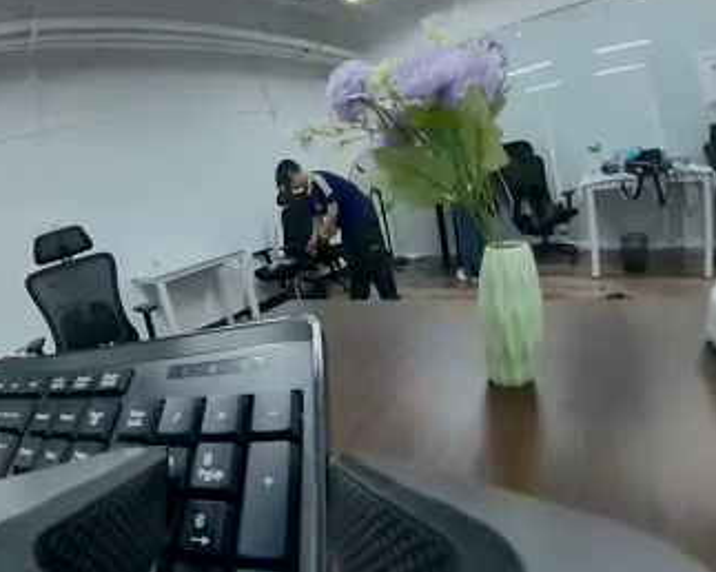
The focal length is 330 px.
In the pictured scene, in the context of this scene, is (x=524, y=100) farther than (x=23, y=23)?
Yes

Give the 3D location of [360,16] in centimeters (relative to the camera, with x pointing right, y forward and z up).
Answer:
(24.1, 371.5, 339.2)

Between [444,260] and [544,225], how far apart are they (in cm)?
101.9

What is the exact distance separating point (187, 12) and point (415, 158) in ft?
11.999

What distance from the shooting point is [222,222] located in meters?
2.965

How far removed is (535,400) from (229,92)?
12.219ft

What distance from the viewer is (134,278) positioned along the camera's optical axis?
7.506 ft

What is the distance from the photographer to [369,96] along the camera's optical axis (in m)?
0.223

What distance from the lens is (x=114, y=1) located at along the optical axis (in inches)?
72.79

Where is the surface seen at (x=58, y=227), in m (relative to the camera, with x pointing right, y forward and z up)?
(-2.159, 1.802, 0.463)

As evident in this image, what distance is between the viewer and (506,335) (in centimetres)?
28.2

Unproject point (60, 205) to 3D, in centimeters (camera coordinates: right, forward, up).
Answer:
(-215.6, 181.1, 64.1)

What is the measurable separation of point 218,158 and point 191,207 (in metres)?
0.591

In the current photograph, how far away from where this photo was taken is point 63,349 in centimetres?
124.2

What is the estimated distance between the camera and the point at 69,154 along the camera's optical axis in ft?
6.056

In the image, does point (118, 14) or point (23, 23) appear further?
point (118, 14)

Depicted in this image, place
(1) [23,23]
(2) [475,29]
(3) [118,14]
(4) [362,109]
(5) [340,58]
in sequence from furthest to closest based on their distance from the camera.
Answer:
(5) [340,58], (2) [475,29], (3) [118,14], (1) [23,23], (4) [362,109]

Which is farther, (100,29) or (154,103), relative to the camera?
(154,103)

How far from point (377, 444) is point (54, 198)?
2.801 metres

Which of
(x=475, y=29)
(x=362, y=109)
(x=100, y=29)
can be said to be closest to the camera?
(x=362, y=109)

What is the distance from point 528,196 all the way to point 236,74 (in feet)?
10.171

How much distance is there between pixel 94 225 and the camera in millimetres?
2020

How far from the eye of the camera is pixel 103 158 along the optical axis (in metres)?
2.065
